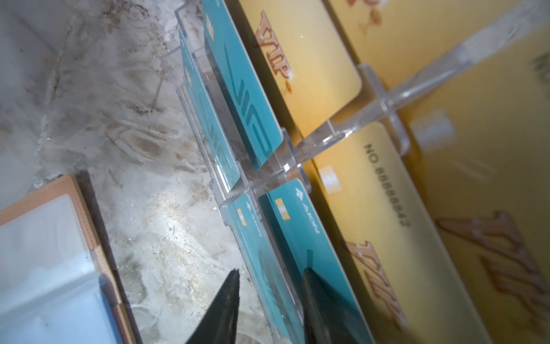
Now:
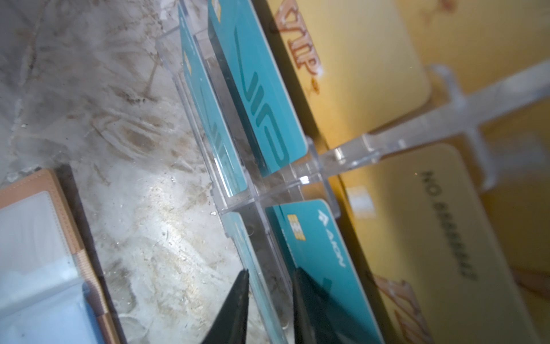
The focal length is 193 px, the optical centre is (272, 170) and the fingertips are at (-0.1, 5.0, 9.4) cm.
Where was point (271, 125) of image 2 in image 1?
[257, 123]
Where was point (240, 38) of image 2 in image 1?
[229, 52]
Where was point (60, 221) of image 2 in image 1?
[80, 220]
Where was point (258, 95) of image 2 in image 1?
[245, 98]
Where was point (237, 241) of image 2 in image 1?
[235, 230]
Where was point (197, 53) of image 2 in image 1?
[195, 68]
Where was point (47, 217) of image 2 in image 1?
[69, 217]
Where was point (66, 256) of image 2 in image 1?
[85, 251]
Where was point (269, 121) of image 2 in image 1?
[255, 119]
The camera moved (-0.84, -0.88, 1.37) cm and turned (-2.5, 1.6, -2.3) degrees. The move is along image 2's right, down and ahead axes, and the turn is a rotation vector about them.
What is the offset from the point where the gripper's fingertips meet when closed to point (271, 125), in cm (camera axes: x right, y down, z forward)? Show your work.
Match in image 1: (257, 123)
Lens distortion: small
With the camera's turn undone = (257, 123) rotated by (2.5, -1.6, 2.3) degrees = (253, 113)
Shift in x = 253 - 271 = -18 px
Pixels from centre = 253 - 272 = -19 px
Depth = (focal length * move right - pixels from centre * move ahead) / shift = (193 * (-0.84) - (-19) * 1.37) / (-18) = (-162.12 - (-26.03)) / (-18) = -136.09 / (-18) = 7.6 cm
Right of the camera: about 0.0 cm
Down from the camera: about -1.6 cm
From the fingertips = (right, down, depth) - fingertips = (0.0, -1.6, 7.6) - (-0.1, 5.0, 9.4) = (0.1, -6.6, -1.8) cm
Between the fingers? no
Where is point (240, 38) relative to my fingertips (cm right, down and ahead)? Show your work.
Match in image 1: (229, 52)
Lens distortion: small
With the camera's turn undone = (229, 52) rotated by (2.5, -1.6, 2.3) degrees = (227, 37)
Shift in x = 227 - 240 = -13 px
Pixels from centre = 227 - 272 = -45 px
Depth = (focal length * move right - pixels from centre * move ahead) / shift = (193 * (-0.84) - (-45) * 1.37) / (-13) = (-162.12 - (-61.65)) / (-13) = -100.47 / (-13) = 7.7 cm
Right of the camera: about -1.3 cm
Down from the camera: about -4.9 cm
From the fingertips = (right, down, depth) - fingertips = (-1.3, -4.9, 7.7) - (-0.1, 5.0, 9.4) = (-1.2, -9.9, -1.7) cm
Between the fingers? no
